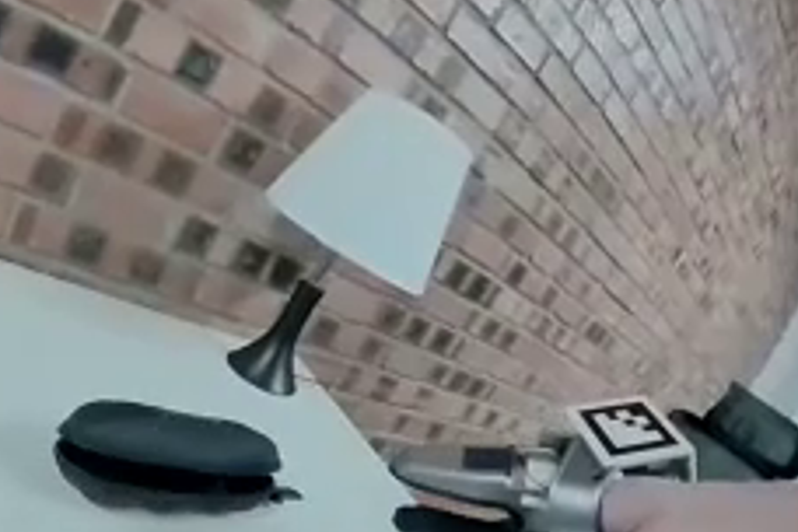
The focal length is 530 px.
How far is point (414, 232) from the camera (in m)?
0.568
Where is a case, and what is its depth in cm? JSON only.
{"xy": [162, 453], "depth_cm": 34.6}
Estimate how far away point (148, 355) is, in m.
0.554
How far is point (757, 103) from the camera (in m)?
1.189
